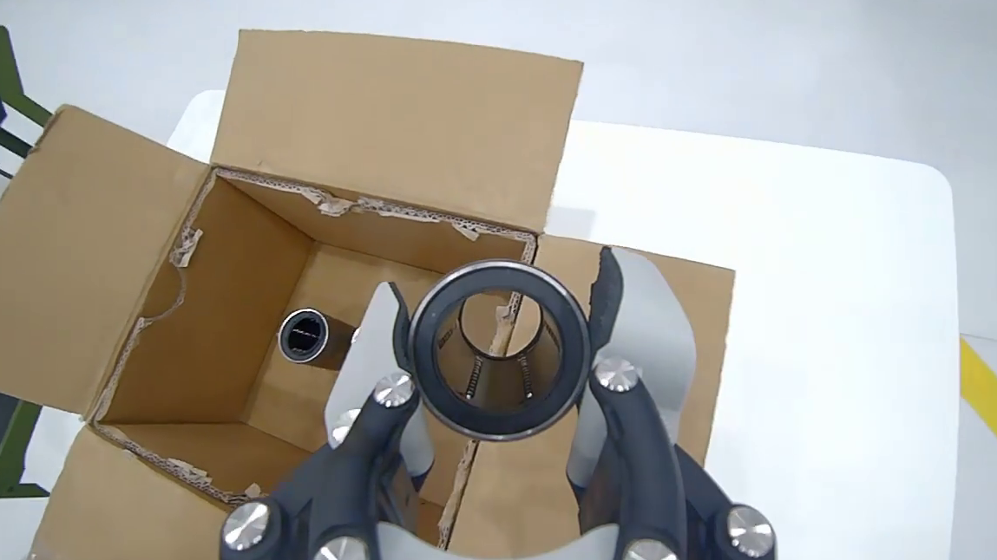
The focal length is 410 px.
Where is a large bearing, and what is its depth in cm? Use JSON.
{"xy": [492, 398], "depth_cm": 10.9}
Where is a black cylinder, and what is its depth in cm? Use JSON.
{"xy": [311, 338], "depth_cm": 40.0}
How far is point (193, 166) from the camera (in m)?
0.343
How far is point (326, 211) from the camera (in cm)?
33.1
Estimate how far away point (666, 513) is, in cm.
6.4
